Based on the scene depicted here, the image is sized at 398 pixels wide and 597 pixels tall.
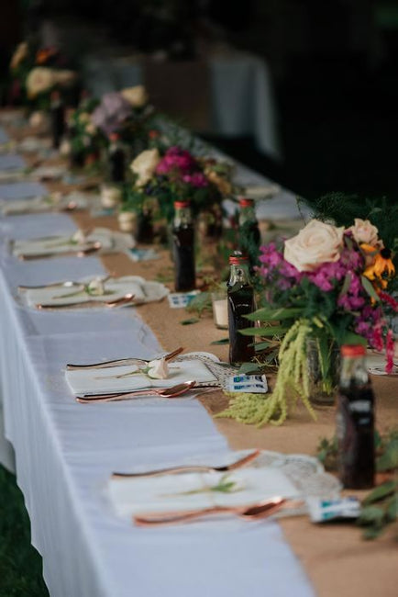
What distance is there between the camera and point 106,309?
12.8ft

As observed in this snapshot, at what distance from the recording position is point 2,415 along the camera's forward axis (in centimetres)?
468

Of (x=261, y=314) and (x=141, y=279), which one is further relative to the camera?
(x=141, y=279)

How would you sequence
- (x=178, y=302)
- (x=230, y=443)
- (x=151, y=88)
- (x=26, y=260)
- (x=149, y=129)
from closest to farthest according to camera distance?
(x=230, y=443) < (x=178, y=302) < (x=26, y=260) < (x=149, y=129) < (x=151, y=88)

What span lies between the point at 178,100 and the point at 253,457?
913 centimetres

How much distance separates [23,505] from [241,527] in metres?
2.52

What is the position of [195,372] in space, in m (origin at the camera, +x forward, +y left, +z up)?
(3.14, 0.01, -0.15)

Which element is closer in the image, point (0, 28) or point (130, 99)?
point (130, 99)

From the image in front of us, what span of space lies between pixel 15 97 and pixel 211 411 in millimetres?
6781

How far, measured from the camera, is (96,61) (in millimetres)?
11893

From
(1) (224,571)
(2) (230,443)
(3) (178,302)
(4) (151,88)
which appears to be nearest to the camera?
(1) (224,571)

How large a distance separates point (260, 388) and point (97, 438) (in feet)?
1.22

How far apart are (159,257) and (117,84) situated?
277 inches

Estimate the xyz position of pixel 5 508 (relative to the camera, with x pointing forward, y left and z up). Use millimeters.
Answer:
(4704, 574, -623)

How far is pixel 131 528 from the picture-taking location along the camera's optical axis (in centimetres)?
225

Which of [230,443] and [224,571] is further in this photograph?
[230,443]

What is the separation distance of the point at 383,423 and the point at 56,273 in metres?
1.87

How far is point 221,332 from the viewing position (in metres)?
3.59

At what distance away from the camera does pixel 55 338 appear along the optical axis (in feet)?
11.8

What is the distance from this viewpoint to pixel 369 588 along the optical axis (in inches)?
78.9

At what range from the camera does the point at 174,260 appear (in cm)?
409

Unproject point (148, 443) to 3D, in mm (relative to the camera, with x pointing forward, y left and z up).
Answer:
(2692, 87, -246)

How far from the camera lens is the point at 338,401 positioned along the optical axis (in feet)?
7.77
